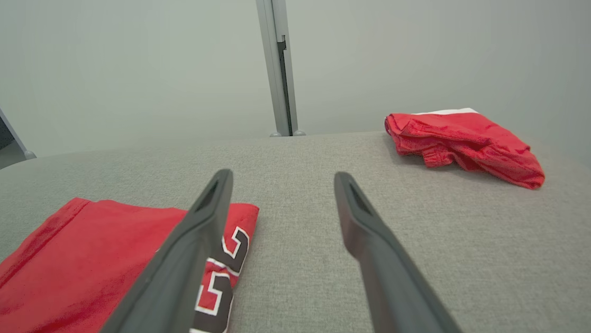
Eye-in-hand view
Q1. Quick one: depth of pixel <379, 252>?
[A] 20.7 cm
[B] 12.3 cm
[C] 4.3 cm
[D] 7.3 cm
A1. D

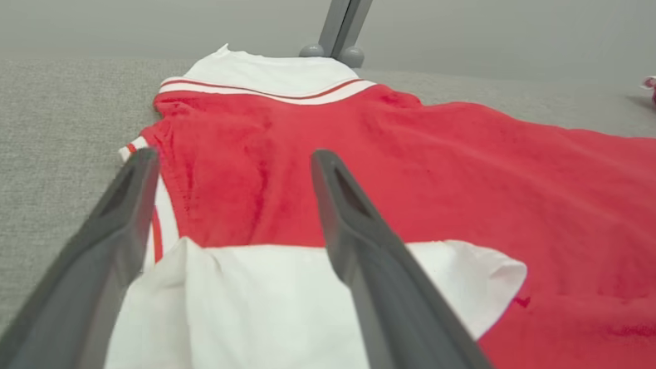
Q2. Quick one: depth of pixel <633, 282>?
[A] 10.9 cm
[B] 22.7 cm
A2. B

